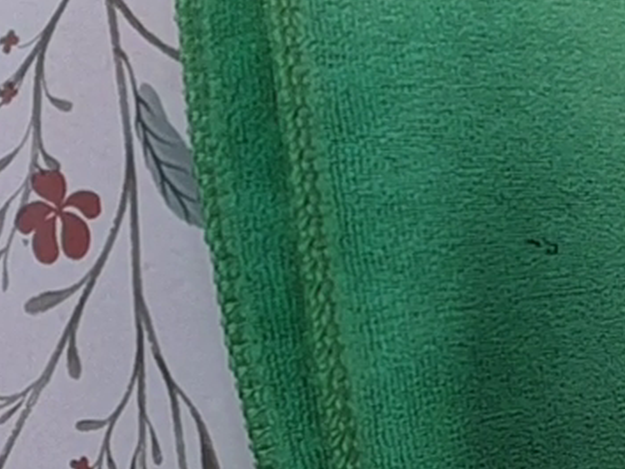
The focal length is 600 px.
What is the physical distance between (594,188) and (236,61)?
0.227 feet

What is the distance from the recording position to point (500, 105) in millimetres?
104

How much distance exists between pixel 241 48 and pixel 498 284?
60mm

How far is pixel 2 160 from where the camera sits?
0.096 metres

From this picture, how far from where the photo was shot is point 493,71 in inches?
4.11

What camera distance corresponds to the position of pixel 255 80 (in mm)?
101

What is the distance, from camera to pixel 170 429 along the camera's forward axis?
0.097 metres

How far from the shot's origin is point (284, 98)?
0.099m

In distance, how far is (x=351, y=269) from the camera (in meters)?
0.097

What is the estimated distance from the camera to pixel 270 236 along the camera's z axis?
0.323 feet

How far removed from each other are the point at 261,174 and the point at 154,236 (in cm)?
2.1

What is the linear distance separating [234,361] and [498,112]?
6.3 centimetres

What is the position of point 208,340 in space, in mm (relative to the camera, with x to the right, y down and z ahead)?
(-18, 17, 99)

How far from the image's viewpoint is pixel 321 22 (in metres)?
0.100

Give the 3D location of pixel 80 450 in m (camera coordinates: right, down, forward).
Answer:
(-0.041, 0.035, 0.094)

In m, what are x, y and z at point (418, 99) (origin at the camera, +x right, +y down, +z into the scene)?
(0.018, -0.023, 0.102)

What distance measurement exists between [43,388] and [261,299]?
0.134 feet

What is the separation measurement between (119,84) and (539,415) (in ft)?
0.313
